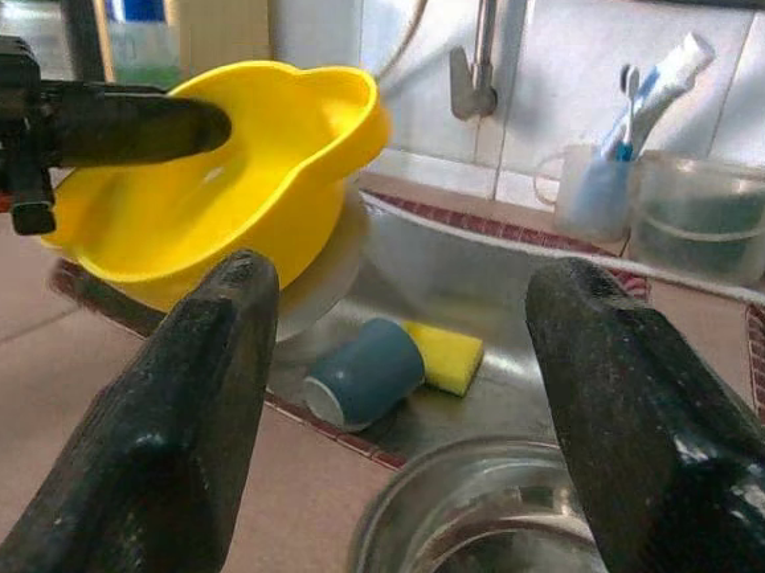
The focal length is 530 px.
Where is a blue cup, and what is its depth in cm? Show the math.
Pixel: (360, 381)
Opposite edges: (340, 348), (389, 409)
Apparent span = √((389 − 340)² + (409 − 348)²) = 78 px
Actual span ≈ 7.1 cm
Depth = focal length × actual span / apparent span = 530 × 7.1 / 78 = 48.2 cm
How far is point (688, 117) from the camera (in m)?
0.485
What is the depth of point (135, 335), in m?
0.337
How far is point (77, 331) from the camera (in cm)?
33.8
